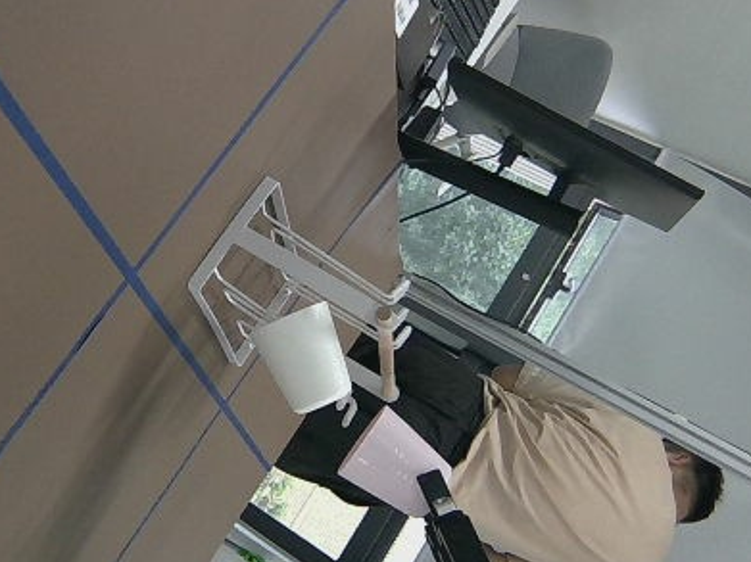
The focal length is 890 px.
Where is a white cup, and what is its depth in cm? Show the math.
Position in the image: (300, 348)
Edges: (287, 315), (318, 408)
Size in pixels = √((318 - 287)² + (408 - 315)²) = 98 px
Physical size ≈ 8.5 cm
Distance from the camera = focal length × physical size / size in pixels = 890 × 8.5 / 98 = 77.2 cm
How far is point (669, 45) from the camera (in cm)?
253.8
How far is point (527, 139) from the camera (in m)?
1.177
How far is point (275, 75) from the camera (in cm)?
75.5
